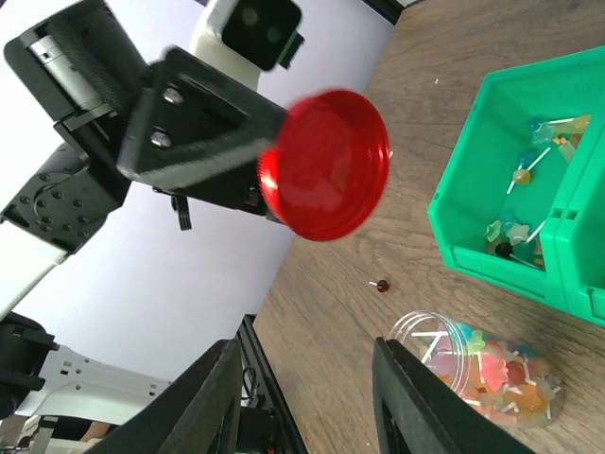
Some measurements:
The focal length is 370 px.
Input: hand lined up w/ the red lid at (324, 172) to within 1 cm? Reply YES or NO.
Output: NO
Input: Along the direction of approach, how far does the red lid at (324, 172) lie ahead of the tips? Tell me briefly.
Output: Roughly 9.3 cm ahead of the tips.
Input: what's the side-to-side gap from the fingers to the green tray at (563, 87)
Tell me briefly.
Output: About 20.9 cm right.
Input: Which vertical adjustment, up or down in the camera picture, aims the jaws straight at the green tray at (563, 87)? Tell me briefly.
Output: It's up.
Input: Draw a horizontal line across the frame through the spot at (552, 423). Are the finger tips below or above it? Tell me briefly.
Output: The finger tips appear above the spot at (552, 423) in the frame.
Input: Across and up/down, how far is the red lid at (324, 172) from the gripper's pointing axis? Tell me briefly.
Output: You'd move 0.8 cm right and 2.2 cm up.
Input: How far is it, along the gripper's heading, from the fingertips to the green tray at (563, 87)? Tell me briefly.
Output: About 24.8 cm.
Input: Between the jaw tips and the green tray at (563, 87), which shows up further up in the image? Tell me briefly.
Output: The green tray at (563, 87) is further up in the image.
